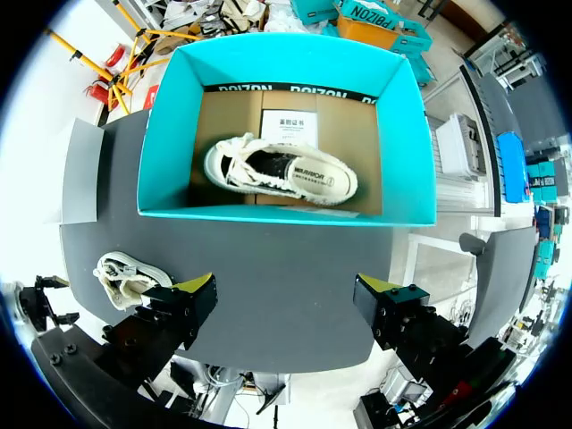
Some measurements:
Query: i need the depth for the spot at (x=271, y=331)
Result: 35.2 cm
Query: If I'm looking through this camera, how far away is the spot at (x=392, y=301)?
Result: 6.8 cm
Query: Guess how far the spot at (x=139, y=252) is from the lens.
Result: 34.8 cm
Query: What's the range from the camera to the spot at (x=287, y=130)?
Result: 34.7 cm
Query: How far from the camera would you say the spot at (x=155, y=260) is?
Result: 34.8 cm
